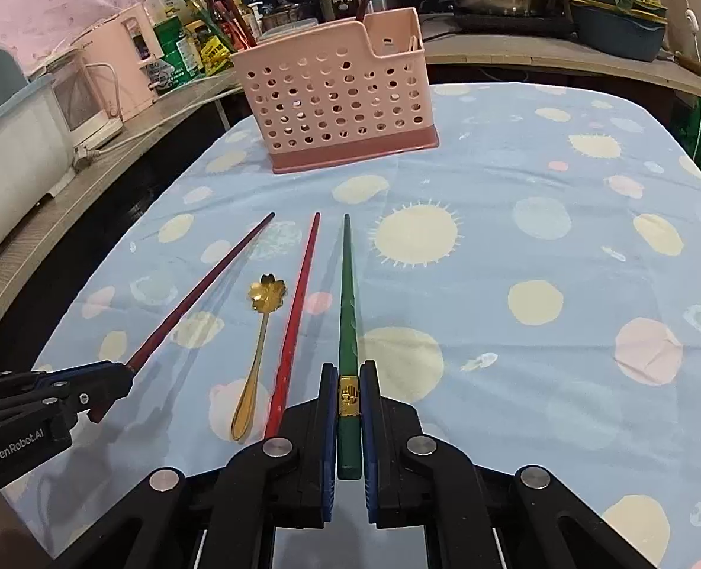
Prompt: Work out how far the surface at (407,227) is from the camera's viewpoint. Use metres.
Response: Its depth is about 0.276 metres.

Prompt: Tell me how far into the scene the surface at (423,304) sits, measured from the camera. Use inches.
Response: About 8.8 inches from the camera.

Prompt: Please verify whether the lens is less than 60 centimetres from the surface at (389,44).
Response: Yep

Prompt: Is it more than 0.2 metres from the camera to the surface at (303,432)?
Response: Nope

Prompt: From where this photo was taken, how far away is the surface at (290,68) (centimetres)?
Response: Depth: 30.2 centimetres.

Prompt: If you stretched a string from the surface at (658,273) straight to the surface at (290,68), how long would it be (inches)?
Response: It comes to 13.9 inches.

